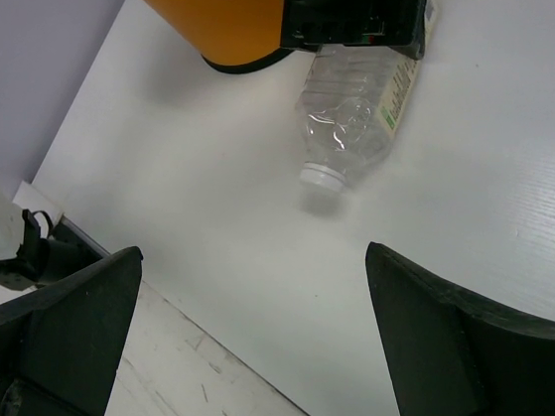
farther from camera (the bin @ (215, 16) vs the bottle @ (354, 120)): The bin
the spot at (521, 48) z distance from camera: 33.6 cm
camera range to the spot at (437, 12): 38.5 cm
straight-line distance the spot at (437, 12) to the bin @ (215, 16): 22.3 cm
